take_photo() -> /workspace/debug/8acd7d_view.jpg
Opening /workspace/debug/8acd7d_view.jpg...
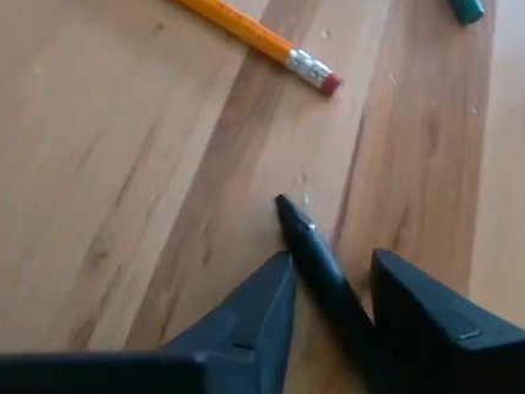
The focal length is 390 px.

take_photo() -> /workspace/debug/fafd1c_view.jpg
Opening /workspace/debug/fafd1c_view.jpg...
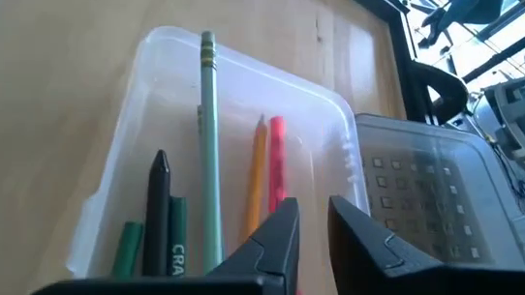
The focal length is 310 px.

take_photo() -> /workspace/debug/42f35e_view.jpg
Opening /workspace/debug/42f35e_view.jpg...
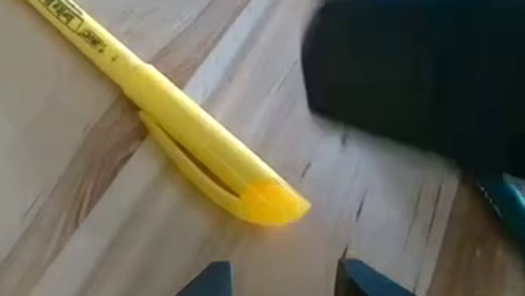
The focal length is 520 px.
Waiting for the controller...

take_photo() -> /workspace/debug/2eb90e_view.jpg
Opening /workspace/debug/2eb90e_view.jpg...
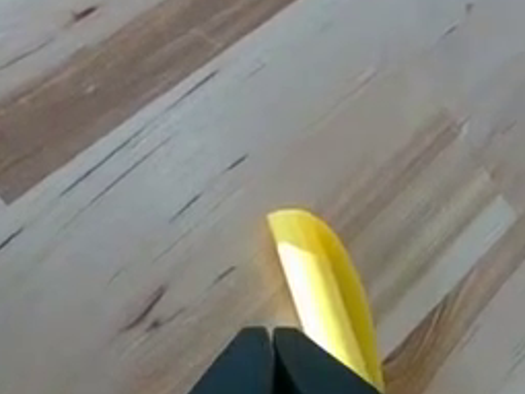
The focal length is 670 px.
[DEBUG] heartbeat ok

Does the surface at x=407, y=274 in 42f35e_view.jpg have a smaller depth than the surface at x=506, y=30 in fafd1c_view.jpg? Yes
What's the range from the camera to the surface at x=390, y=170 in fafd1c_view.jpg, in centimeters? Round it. Approx. 23 cm
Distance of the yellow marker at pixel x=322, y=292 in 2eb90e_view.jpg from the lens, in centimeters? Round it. Approx. 16 cm
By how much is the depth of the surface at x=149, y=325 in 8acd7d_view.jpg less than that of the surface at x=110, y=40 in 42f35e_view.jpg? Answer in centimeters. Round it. 7 cm
